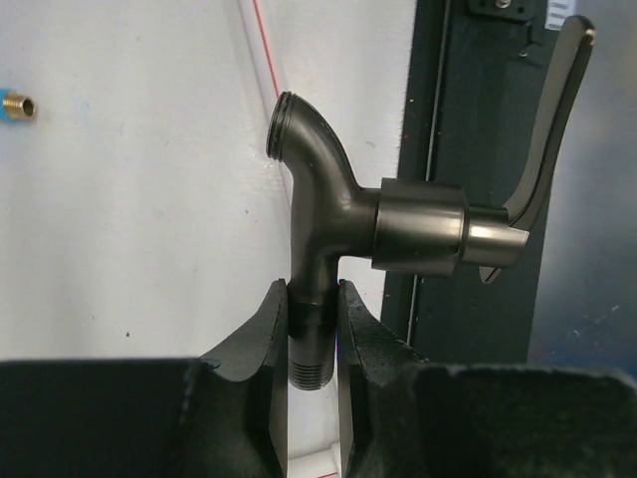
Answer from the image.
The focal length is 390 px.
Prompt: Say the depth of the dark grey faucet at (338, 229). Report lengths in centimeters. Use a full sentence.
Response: The range from the camera to the dark grey faucet at (338, 229) is 11.5 centimeters.

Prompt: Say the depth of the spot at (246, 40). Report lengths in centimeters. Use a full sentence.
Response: The spot at (246, 40) appears at a camera distance of 36.5 centimeters.

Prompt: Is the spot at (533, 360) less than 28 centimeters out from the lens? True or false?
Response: false

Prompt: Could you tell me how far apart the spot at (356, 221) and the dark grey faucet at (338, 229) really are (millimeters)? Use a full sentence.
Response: Going straight from the spot at (356, 221) to the dark grey faucet at (338, 229) covers 6 millimeters.

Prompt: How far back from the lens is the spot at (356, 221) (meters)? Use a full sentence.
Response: From the viewpoint of this photo, the spot at (356, 221) is 0.114 meters away.

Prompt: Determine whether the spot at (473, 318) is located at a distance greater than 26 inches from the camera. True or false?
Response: false

